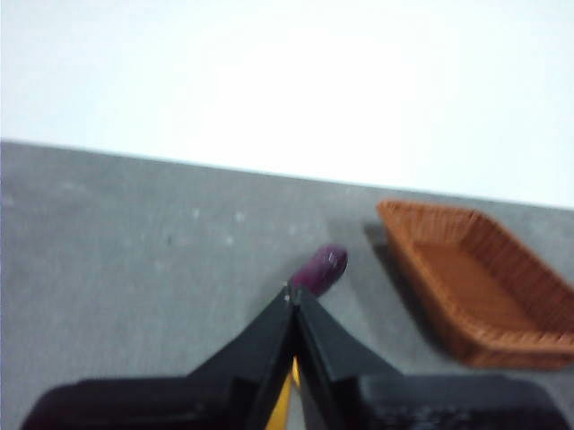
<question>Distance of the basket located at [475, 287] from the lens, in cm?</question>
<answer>55.6 centimeters</answer>
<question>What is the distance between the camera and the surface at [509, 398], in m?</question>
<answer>0.054 meters</answer>
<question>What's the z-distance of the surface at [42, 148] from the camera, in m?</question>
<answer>0.698 meters</answer>
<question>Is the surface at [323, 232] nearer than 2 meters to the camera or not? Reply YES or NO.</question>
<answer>YES</answer>
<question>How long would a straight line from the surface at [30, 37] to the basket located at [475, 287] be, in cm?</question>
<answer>75.8 centimeters</answer>
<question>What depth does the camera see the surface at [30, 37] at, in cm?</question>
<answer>63.0 centimeters</answer>
